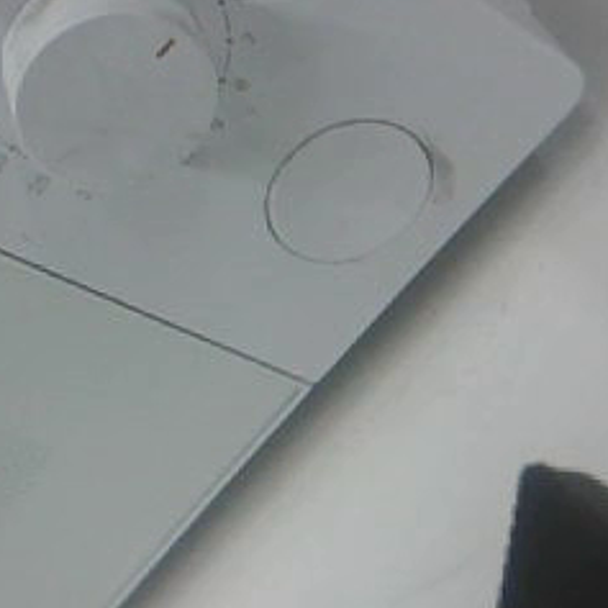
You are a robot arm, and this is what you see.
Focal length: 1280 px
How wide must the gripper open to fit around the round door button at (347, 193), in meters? About 0.034 meters.
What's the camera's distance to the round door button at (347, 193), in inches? About 10.4 inches.
